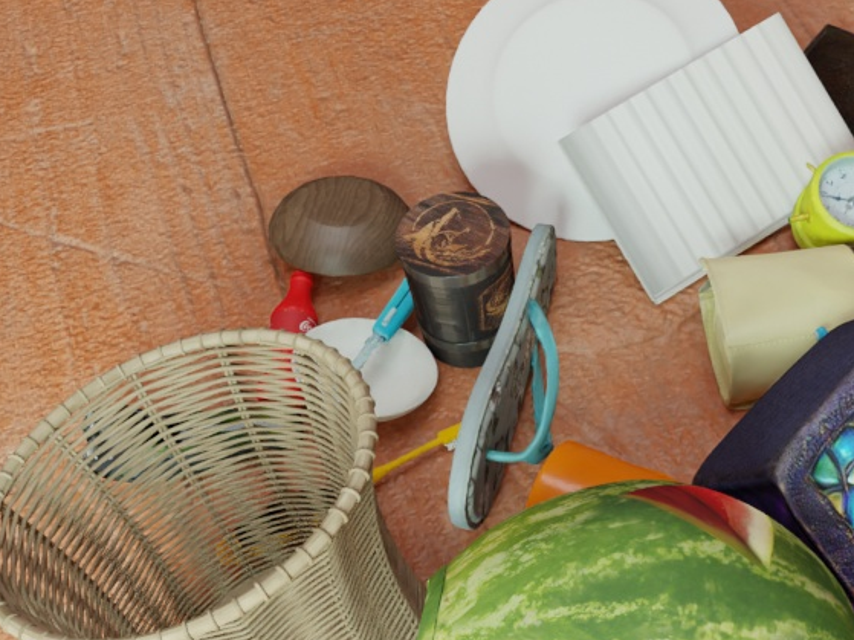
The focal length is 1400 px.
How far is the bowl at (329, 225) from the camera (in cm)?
109.4
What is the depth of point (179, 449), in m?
0.955
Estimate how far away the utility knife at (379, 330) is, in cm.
102.5
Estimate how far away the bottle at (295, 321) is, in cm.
104.0
